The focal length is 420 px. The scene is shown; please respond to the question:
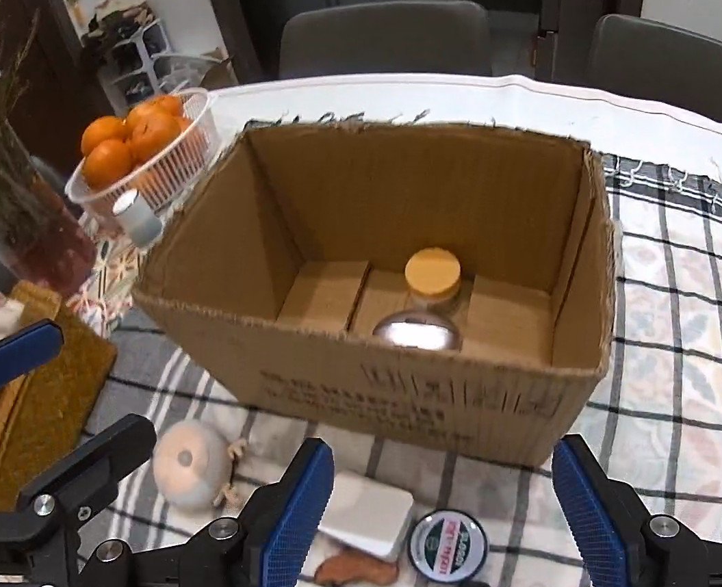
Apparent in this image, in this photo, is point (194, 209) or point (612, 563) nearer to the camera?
point (612, 563)

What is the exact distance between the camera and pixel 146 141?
462 millimetres

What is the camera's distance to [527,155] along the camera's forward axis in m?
0.22

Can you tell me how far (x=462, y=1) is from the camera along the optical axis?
0.53 metres

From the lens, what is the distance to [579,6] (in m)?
1.13

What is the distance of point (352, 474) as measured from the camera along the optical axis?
0.821ft

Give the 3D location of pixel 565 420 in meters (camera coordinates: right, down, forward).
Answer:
(0.086, 0.054, 0.159)

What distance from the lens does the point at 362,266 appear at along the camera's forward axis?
356 millimetres

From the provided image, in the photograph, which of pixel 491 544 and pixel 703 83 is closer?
pixel 491 544

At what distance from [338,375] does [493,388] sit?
0.07 meters

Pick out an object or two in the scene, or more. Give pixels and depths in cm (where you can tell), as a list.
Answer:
- woven mat (45, 403)
- white round toy (187, 468): 26.7 cm
- wooden lid (430, 274): 29.8 cm
- open cardboard box (406, 403): 19.4 cm
- white adapter (365, 513): 22.7 cm
- round tin (447, 542): 21.4 cm

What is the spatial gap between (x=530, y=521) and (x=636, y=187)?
0.36m

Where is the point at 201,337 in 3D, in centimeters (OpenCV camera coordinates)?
(-8.4, 2.1, 20.9)

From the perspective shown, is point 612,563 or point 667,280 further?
point 667,280

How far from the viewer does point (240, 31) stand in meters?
1.52

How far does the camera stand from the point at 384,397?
0.646ft

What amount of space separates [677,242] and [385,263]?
28.1cm

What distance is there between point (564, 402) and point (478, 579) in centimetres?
15.0
